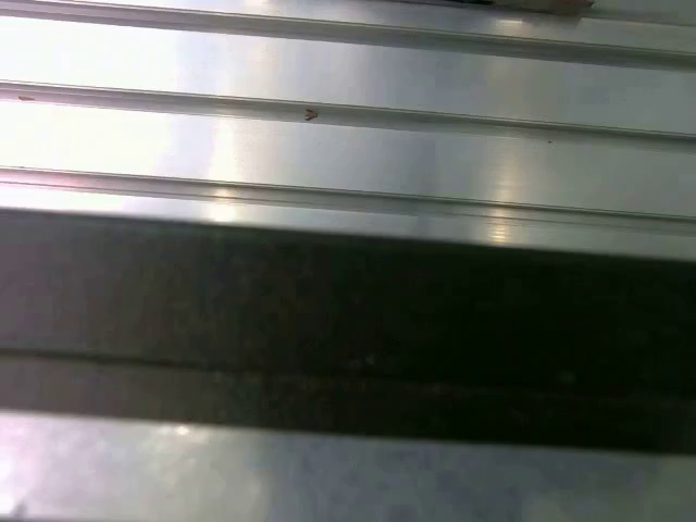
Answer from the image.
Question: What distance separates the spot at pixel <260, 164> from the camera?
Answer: around 205 millimetres

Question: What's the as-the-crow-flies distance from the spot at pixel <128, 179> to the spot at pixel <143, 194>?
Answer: around 10 millimetres

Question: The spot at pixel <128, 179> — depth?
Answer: around 201 millimetres

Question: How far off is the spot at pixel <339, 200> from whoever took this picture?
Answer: around 205 millimetres

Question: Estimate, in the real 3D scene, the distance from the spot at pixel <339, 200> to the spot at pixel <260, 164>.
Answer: around 41 millimetres

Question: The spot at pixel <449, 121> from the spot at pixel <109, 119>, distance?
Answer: around 161 millimetres

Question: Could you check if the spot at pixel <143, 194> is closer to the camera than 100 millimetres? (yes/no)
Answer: no

